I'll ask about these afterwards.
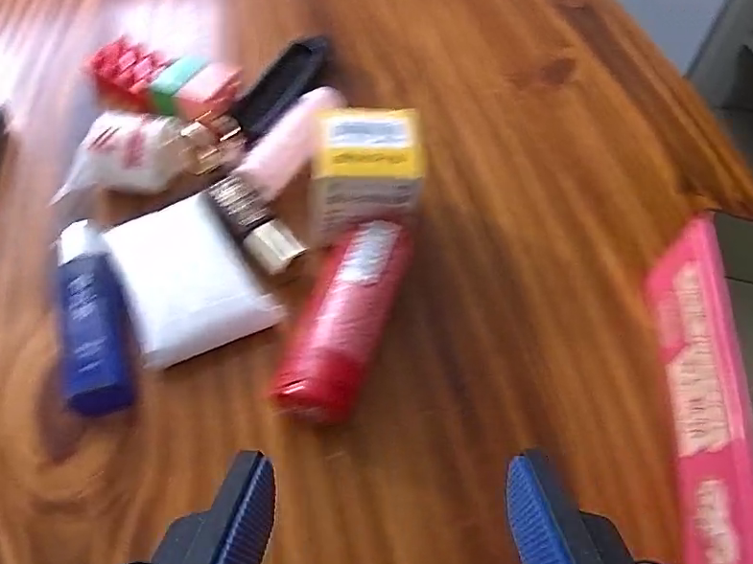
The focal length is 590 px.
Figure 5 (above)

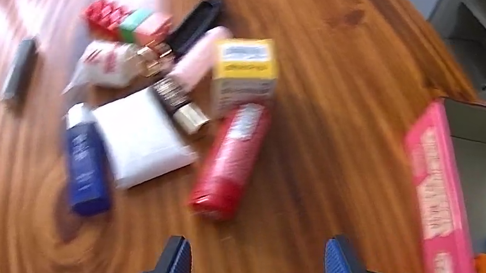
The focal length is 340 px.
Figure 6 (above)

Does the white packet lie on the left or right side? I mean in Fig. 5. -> left
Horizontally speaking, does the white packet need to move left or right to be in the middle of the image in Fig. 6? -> right
